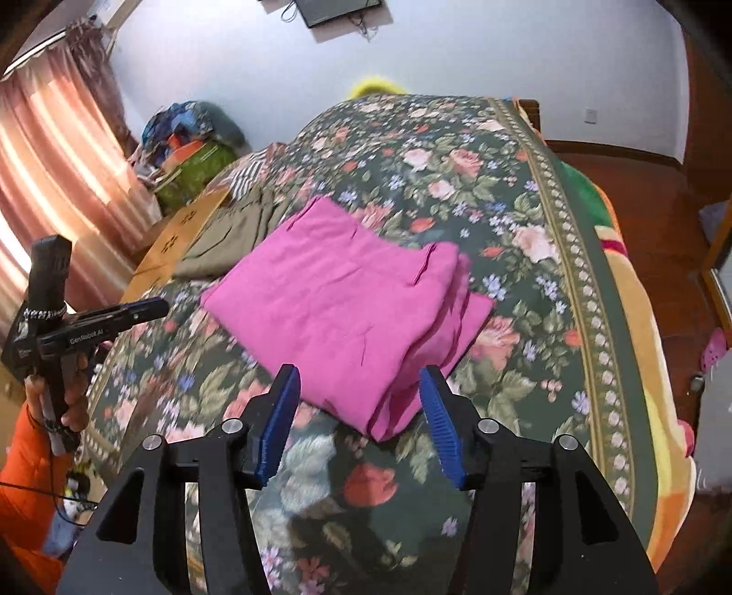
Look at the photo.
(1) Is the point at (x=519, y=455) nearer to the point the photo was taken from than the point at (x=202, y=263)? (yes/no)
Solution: Yes.
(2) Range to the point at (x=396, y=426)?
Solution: 5.8 inches.
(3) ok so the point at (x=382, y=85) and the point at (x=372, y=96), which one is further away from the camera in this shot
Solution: The point at (x=382, y=85).
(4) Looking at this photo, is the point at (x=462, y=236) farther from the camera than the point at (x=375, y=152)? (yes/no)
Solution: No.
